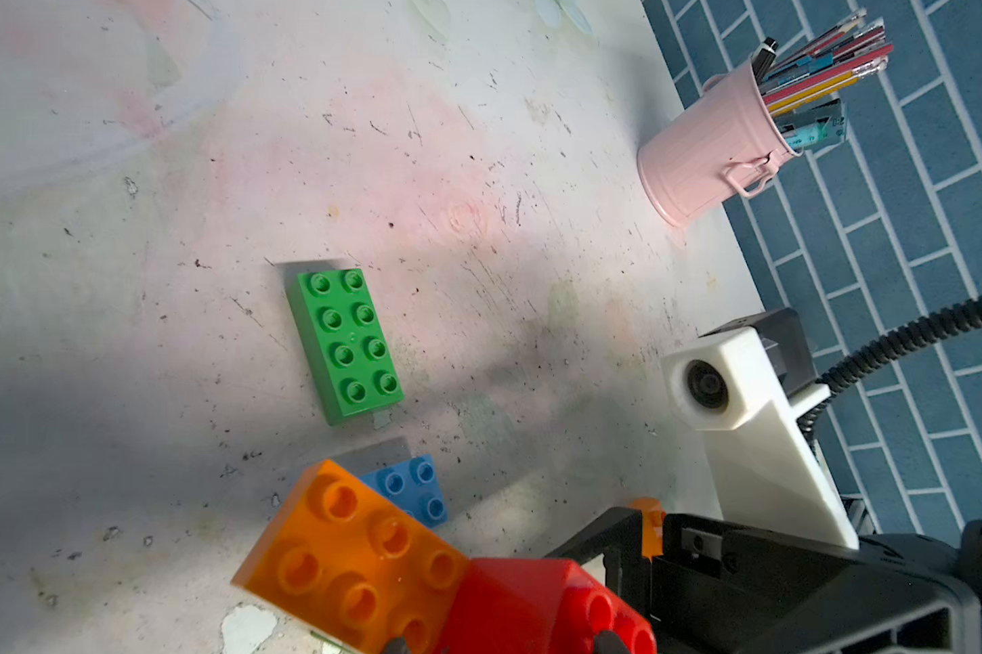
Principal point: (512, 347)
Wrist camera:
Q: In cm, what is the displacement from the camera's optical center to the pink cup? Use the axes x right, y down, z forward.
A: (19.8, -19.4, 40.7)
